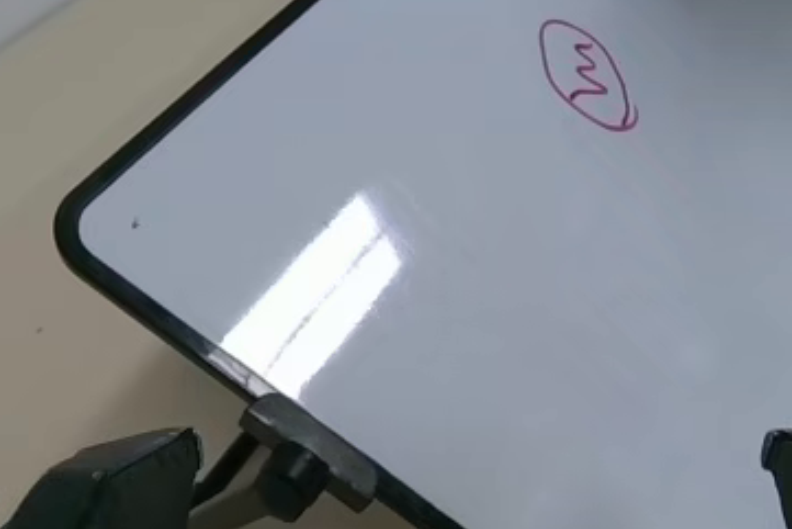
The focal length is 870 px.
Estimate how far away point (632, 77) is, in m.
0.233
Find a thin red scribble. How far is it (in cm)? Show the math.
Pixel: (613, 115)
Edge pixels: (540, 30), (635, 125)
Span in pixels = √((635 - 540)² + (125 - 30)²) = 134 px
Physical span ≈ 3.5 cm
Distance = focal length · physical span / span in pixels = 870 · 3.5 / 134 = 22.7 cm
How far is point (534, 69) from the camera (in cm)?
21.8
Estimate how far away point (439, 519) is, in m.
0.163
